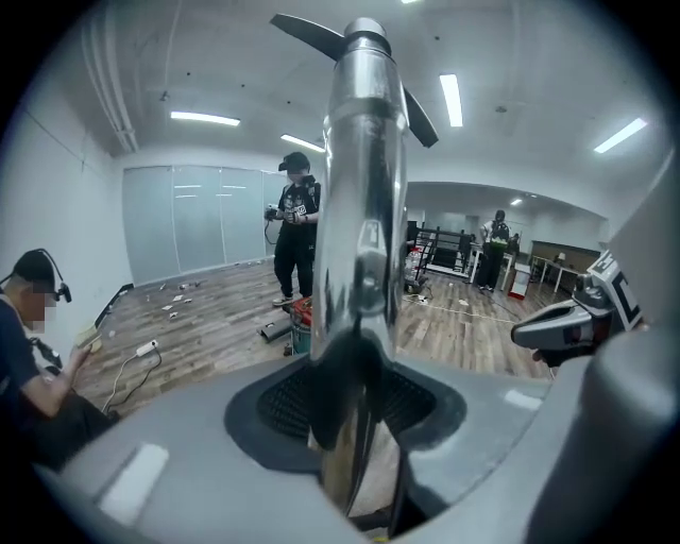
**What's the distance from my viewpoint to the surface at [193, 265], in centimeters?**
It's about 286.9 centimeters away.

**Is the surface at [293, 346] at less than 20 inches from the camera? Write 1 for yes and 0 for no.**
0

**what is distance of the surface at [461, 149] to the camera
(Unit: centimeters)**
The depth is 267.7 centimeters.

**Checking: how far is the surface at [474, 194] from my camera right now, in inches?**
The depth is 130.5 inches.

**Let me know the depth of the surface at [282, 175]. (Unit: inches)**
It's 160.1 inches away.

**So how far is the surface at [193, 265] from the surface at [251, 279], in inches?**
It comes to 67.9 inches.

